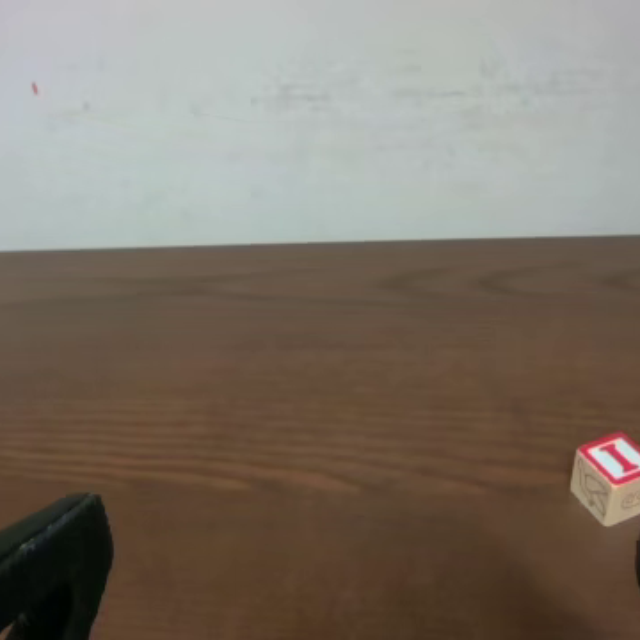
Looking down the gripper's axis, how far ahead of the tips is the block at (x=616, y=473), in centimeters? 14.9 centimeters
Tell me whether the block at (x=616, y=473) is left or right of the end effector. right
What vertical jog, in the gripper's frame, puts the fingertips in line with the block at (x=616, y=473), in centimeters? 11.9 centimeters down
